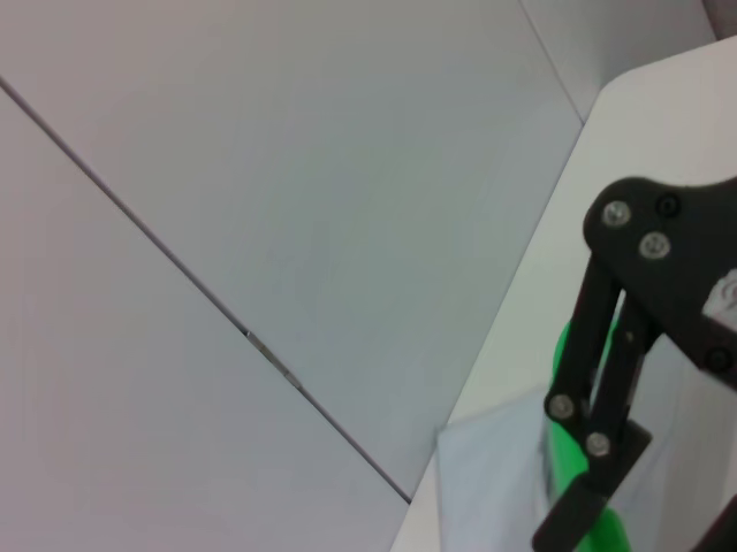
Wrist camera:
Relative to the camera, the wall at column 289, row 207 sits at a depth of 0.387 m.
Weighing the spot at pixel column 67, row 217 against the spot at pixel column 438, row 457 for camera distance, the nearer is the spot at pixel column 67, row 217.
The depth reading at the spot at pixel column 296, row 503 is 0.383 m.
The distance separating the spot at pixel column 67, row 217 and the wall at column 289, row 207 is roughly 0.120 m.
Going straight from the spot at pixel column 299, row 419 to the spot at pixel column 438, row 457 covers 0.111 m.
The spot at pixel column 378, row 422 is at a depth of 0.428 m.
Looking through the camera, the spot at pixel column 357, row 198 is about 0.423 m away.
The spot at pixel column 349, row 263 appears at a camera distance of 0.417 m.
